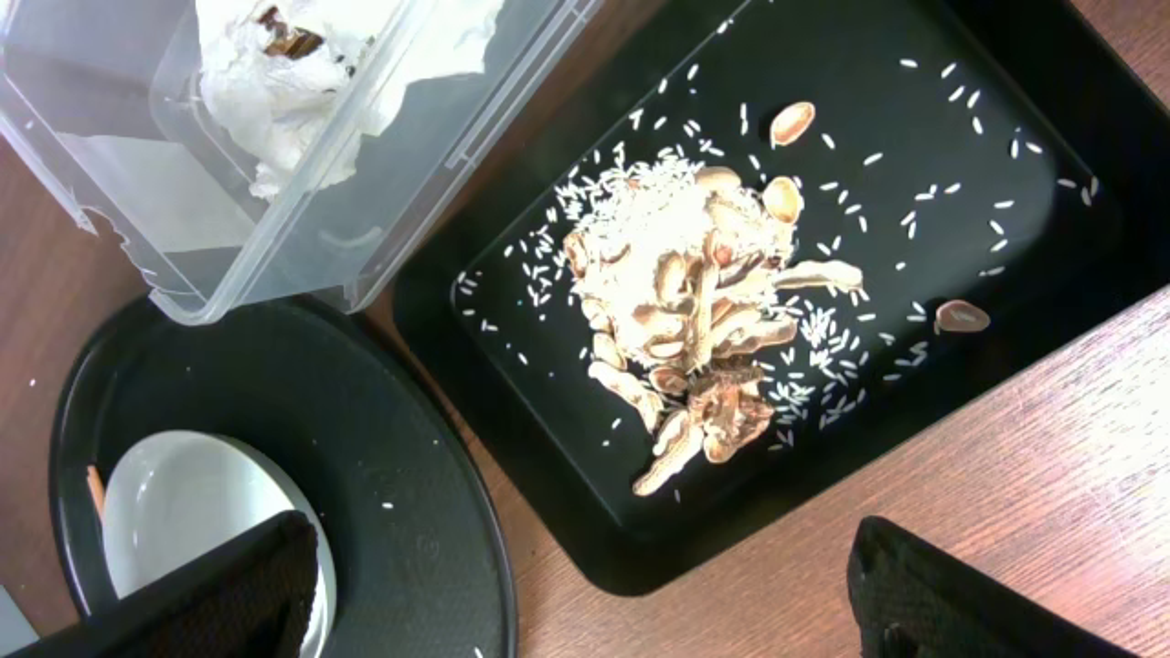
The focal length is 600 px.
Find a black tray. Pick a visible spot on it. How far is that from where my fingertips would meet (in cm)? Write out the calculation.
Where the fingertips would meet: pixel (578, 546), depth ≈ 9.5 cm
Black tray: pixel (818, 52), depth ≈ 24.3 cm
Forward = object depth − fingertip depth = 24.3 − 9.5 = 14.8 cm
Right of the fingertips ≈ 9.8 cm
Down from the fingertips ≈ -14.9 cm
Total distance = √(forward² + right² + down²) = √(14.8² + 9.8² + (-14.9)²) = 23.2 cm
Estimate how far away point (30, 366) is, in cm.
44.1
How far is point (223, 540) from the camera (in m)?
0.394
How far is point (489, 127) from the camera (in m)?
0.291
